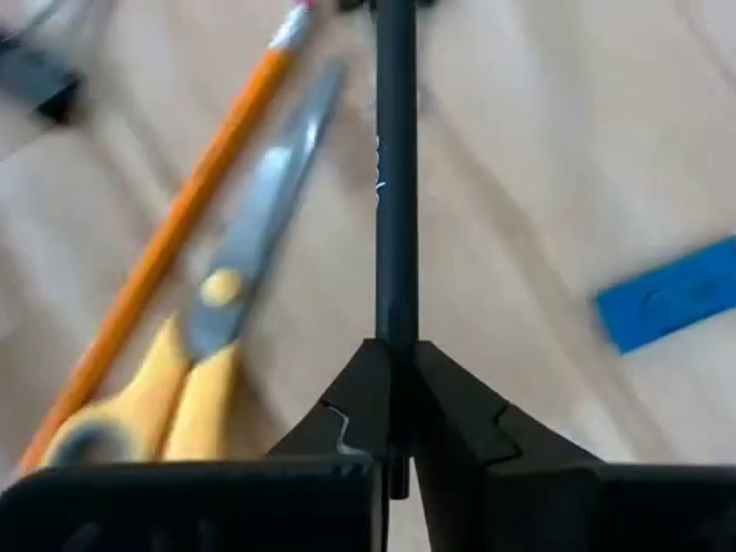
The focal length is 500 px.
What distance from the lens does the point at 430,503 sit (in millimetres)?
83

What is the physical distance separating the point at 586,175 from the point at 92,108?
6.18 inches

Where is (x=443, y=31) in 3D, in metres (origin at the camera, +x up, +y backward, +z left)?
(0.076, -0.155, -0.024)

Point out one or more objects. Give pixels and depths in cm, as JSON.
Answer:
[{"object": "orange pencil", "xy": [187, 215], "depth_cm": 15.4}, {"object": "small black clip", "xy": [19, 69], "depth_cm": 15.5}, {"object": "blue block", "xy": [678, 292], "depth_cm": 14.8}, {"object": "black pen", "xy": [394, 183], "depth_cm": 10.2}, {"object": "orange-handled scissors", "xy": [218, 299], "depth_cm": 15.2}]

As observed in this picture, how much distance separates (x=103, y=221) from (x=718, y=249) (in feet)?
0.623

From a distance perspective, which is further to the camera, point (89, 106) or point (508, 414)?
point (89, 106)

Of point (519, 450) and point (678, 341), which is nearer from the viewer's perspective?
point (519, 450)

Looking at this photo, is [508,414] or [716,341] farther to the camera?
[716,341]

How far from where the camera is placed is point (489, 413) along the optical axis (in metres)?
0.071

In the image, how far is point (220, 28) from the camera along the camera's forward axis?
157 millimetres

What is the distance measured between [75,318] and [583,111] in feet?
0.564

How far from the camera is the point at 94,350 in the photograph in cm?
15.3

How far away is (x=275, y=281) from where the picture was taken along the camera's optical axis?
0.155 m

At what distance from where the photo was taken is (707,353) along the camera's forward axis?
151 mm

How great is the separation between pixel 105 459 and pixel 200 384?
1.50 inches

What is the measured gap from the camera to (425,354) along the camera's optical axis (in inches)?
3.76

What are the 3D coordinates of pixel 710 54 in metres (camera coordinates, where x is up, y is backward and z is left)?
(0.068, -0.153, -0.106)

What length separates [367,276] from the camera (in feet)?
0.507
